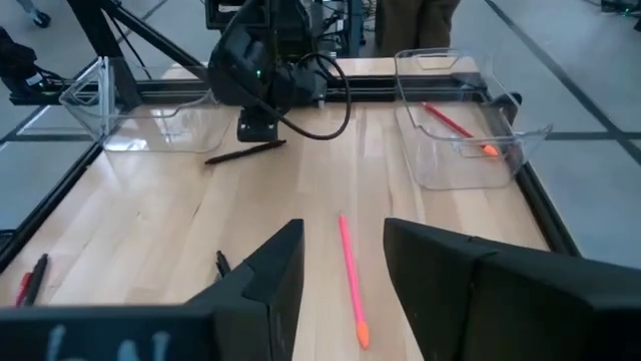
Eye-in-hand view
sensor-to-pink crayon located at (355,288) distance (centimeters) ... 38.5
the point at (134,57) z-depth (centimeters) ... 68.5
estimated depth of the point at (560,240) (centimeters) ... 39.8
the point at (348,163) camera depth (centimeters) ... 54.0
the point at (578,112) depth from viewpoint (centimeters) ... 192.5
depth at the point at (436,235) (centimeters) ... 8.6
